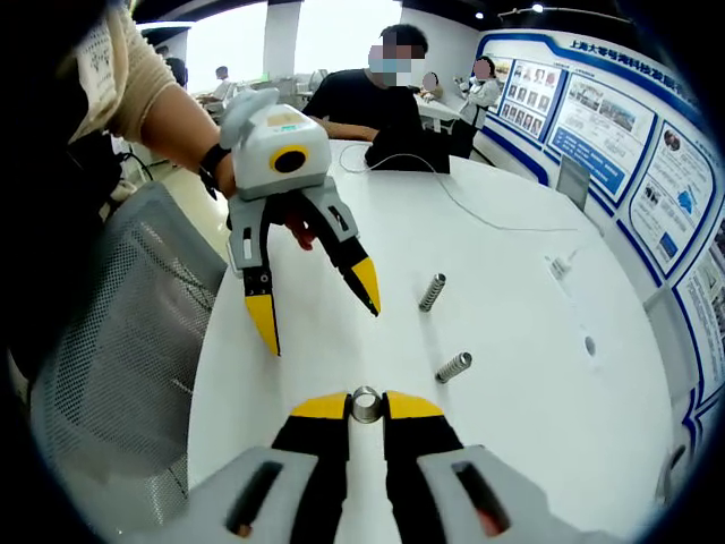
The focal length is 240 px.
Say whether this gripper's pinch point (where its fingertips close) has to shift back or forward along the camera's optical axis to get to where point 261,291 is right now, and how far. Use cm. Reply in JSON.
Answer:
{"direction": "forward", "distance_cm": 3.9}

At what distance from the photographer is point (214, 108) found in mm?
2127

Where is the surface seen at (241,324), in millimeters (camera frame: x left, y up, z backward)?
(143, -51, -242)

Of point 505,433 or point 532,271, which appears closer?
point 505,433

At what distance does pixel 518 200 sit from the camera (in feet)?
1.873

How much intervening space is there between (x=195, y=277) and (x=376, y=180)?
400 mm

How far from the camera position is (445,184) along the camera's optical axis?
1.740 ft

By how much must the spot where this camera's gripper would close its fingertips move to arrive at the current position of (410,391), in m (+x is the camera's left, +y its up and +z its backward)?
(-0.040, -0.051, -0.095)

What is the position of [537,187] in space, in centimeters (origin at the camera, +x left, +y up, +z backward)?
(-66.8, 36.4, -71.0)

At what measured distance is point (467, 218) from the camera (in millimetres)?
442

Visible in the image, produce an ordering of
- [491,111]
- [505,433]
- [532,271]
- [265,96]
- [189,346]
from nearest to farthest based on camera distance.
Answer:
[265,96] < [505,433] < [189,346] < [532,271] < [491,111]

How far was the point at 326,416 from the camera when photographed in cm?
7.8

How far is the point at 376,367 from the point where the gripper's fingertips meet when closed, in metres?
0.113

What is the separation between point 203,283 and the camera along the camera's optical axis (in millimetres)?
273

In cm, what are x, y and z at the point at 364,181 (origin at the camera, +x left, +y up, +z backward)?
(0.7, 20.9, -47.6)

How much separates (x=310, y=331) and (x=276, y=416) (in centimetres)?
10.0

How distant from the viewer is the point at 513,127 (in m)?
2.250

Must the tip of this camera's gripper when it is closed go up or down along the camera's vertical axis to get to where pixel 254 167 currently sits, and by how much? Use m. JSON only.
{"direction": "up", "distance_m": 0.137}

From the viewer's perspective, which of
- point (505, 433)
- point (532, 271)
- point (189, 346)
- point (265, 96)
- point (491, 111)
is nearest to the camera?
point (265, 96)

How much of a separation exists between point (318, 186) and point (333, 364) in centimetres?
17.3

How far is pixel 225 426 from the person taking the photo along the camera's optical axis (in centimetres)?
16.8

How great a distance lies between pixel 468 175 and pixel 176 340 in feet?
2.512

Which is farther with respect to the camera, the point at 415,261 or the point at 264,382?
the point at 415,261

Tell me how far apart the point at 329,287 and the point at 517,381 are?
0.268m

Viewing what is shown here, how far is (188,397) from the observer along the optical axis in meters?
0.218

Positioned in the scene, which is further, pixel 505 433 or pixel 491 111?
pixel 491 111

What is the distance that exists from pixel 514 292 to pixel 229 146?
40.7 cm
